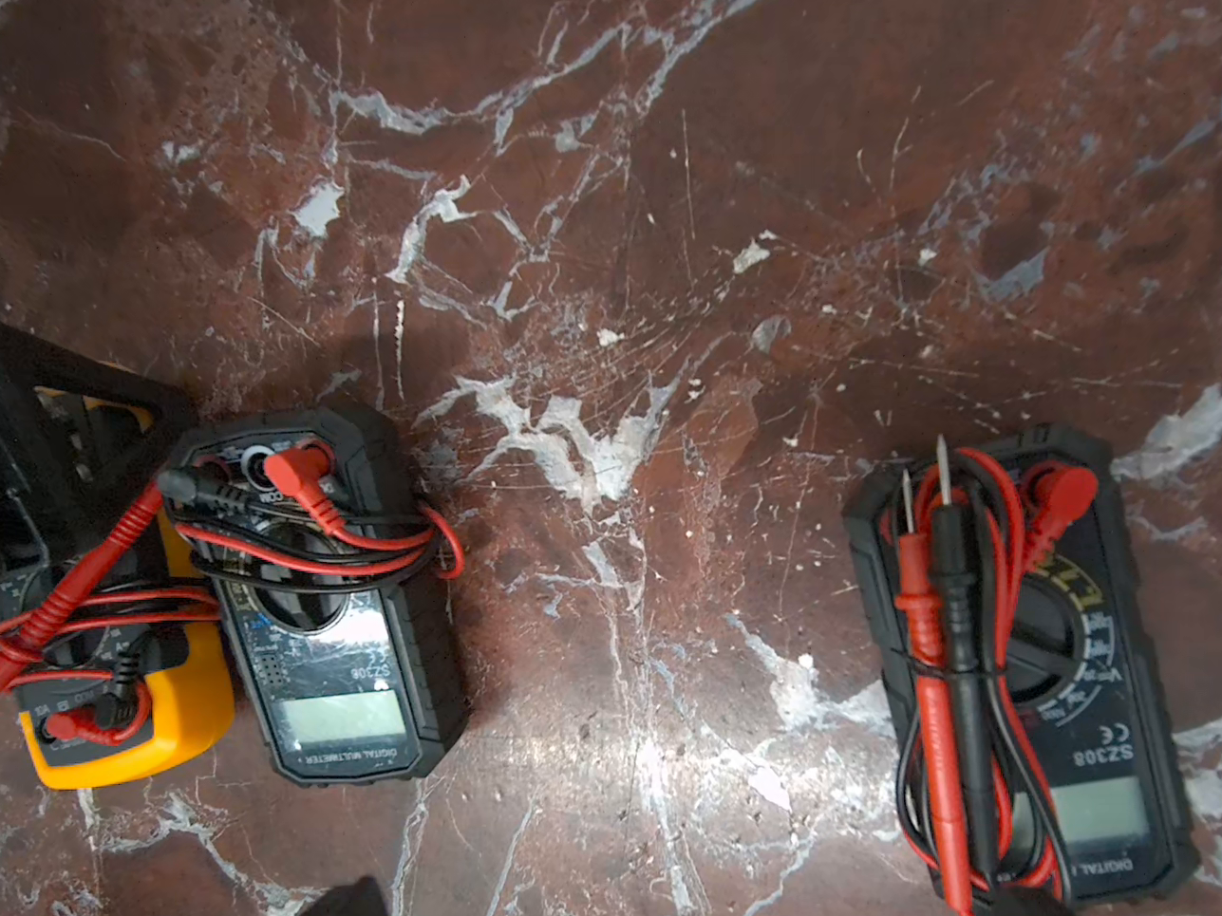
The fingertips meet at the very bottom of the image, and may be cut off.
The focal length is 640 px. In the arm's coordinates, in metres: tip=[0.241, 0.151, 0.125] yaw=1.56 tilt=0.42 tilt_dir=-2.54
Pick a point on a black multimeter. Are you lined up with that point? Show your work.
Black multimeter: pixel (335, 604)
Spot straight below the gripper: (777, 665)
Gap right in the image ≈ -0.138 m
Gap up in the image ≈ 0.019 m
Image right, in the arm's axes = (cos(yaw), sin(yaw)) = (cos(1.56), sin(1.56)) = (0.011, 1.000)
Image up, in the arm's axes = (-sin(yaw), cos(yaw)) = (-1.000, 0.011)
Move = gap right × image right + gap up × image up = -0.138 × (0.011, 1.000) + 0.019 × (-1.000, 0.011) = (-0.021, -0.138) m
New position = tip + move = (0.241, 0.151) + (-0.021, -0.138) = (0.220, 0.013) m
Length of the move = √((-0.021)² + (-0.138)²) = 0.140 m
Lined up (within 0.02 m)? 0.140 ≥ 0.02, so no
